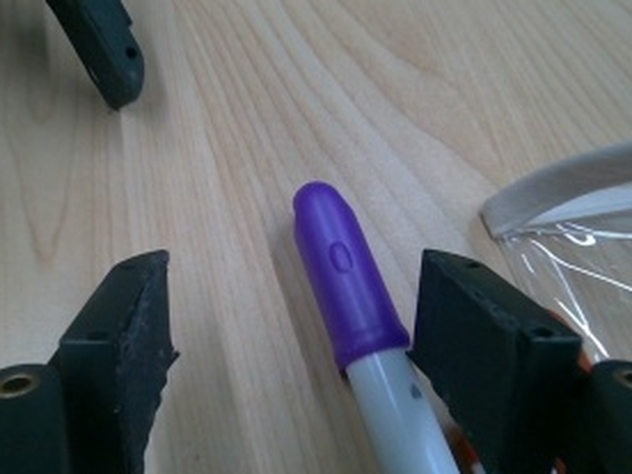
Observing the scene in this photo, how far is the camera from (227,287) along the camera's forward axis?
12.5 cm

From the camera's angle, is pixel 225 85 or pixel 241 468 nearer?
pixel 241 468

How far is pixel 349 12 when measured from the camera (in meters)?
0.187

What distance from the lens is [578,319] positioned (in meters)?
0.137

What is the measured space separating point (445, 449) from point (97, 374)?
0.071 metres

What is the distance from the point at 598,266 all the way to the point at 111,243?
0.432 feet

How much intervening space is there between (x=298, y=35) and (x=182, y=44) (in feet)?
0.134

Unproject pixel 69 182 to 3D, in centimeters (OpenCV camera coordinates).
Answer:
(-6.9, -1.6, 13.2)

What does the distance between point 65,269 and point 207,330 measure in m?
0.040

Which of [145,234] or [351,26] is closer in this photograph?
[145,234]

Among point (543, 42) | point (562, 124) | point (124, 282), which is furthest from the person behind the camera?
point (543, 42)

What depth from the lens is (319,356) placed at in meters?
0.120

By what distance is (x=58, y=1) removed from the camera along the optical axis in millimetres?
127

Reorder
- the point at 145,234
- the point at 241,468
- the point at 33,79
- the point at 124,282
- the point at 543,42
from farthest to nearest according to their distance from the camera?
the point at 543,42
the point at 33,79
the point at 145,234
the point at 241,468
the point at 124,282

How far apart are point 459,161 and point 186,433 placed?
0.111 meters

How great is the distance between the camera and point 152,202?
13.3cm

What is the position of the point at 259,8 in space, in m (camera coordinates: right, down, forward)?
(-0.021, -0.083, 0.181)

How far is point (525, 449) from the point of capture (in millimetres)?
73

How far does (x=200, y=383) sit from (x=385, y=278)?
0.055m

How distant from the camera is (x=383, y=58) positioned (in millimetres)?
177

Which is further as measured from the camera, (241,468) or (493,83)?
(493,83)

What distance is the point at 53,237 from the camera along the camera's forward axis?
123 mm

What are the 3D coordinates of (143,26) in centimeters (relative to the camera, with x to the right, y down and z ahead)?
(-6.0, -7.3, 16.8)
